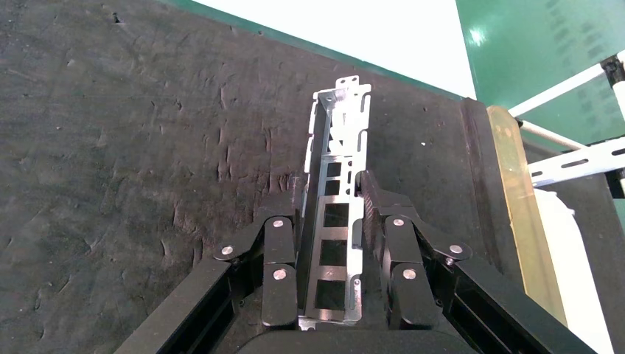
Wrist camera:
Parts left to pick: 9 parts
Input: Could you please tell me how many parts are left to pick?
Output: There are 9 parts left to pick.
Input: I want to know how far pixel <292, 271> is from the camera. Use a full sentence.
Output: Pixel <292, 271> is at a depth of 0.095 metres.
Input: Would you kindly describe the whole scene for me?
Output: A black two-fingered gripper is positioned around a long, silvery part with rectangular openings, above a dark, scuffed surface. A bright white area and a green surface are visible toward the top right. On the right side there are also white bars with black fittings and a yellowish, translucent strip.
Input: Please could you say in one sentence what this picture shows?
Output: The picture shows a black gripper with its fingers on either side of a long, slotted metal piece over a worn, dark surface.
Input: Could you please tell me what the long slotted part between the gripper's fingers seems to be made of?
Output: It seems to be made of shiny, silver-coloured metal.
Input: depth check: pixel <433, 111> vs pixel <59, 89>, which is farther
Use a full sentence.
Output: From the camera's viewpoint, the farther of pixel <433, 111> and pixel <59, 89> is pixel <433, 111>.
